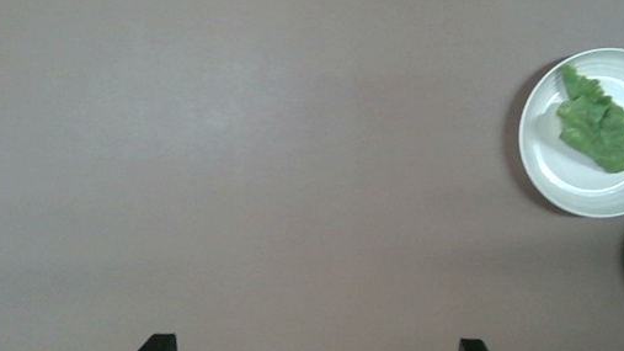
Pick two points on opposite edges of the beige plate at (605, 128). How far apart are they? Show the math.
Physical span ≈ 19.8 cm
Endpoints: (605, 48), (605, 217)
Apparent span = 217 - 48 = 169 px
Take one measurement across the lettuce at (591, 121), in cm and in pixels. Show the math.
Physical span ≈ 7.4 cm
Endpoints: (573, 148), (609, 96)
Apparent span = √((609 - 573)² + (148 - 96)²) = 63 px
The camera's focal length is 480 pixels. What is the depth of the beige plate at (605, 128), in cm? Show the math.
Distance from the camera = focal length · physical span / apparent span = 480 · 19.8 / 169 = 56.2 cm
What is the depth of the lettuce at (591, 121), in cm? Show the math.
Distance from the camera = focal length · physical span / apparent span = 480 · 7.4 / 63 = 56.4 cm
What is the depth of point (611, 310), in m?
0.600
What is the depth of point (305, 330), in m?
0.617
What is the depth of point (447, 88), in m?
0.583
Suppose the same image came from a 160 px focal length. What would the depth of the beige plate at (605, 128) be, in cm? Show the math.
Distance from the camera = focal length · physical span / apparent span = 160 · 19.8 / 169 = 18.7 cm
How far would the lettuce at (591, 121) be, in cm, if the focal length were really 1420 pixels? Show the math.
Distance from the camera = focal length · physical span / apparent span = 1420 · 7.4 / 63 = 166.8 cm
